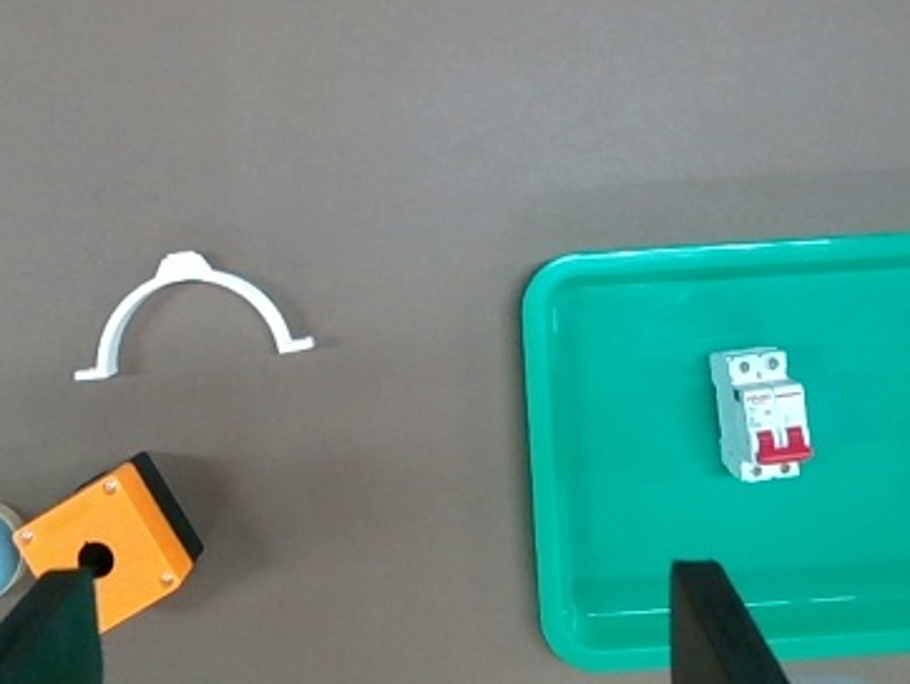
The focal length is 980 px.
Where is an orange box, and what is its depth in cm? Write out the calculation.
Location: (121, 526)
Opposite edges: (77, 493), (147, 606)
Size in pixels = sqrt((147 - 77)**2 + (606 - 493)**2) = 133 px
Physical size ~ 7.8 cm
Distance from the camera = focal length * physical size / size in pixels = 980 * 7.8 / 133 = 57.5 cm
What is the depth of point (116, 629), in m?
0.631
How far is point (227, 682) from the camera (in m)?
0.632
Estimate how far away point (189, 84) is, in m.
0.629
